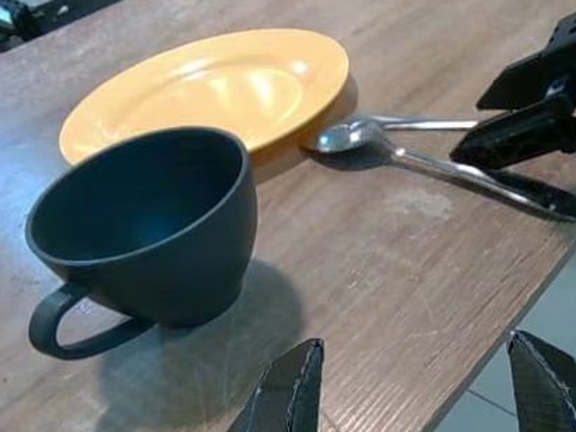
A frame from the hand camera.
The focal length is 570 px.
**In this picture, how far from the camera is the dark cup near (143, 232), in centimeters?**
27.5 centimeters

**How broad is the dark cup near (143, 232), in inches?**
3.3 inches

